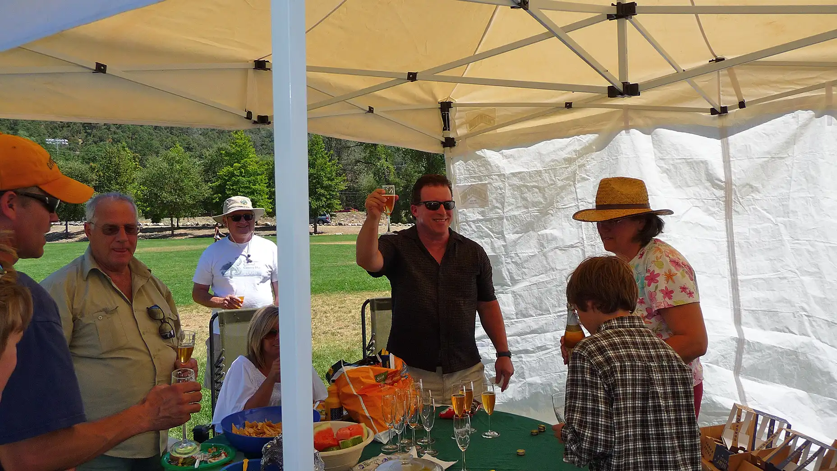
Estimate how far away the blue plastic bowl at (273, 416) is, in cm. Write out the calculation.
Endpoints: (243, 453), (315, 409)
True size ≈ 29.8 cm
Apparent size = √((315 - 243)² + (453 - 409)²) = 84 px
Focal length ≈ 590 px
Depth = focal length × true size / apparent size = 590 × 29.8 / 84 = 209.3 cm
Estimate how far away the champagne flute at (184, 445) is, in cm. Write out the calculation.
Endpoints: (183, 368), (183, 463)
True size ≈ 29.9 cm
Apparent size = 463 - 368 = 95 px
Depth = focal length × true size / apparent size = 590 × 29.9 / 95 = 185.7 cm
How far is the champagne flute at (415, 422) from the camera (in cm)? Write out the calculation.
Endpoints: (414, 386), (416, 450)
True size ≈ 20.5 cm
Apparent size = √((416 - 414)² + (450 - 386)²) = 64 px
Depth = focal length × true size / apparent size = 590 × 20.5 / 64 = 189.0 cm
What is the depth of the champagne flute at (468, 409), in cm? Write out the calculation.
Endpoints: (466, 379), (473, 433)
True size ≈ 16.7 cm
Apparent size = √((473 - 466)² + (433 - 379)²) = 54 px
Depth = focal length × true size / apparent size = 590 × 16.7 / 54 = 182.5 cm
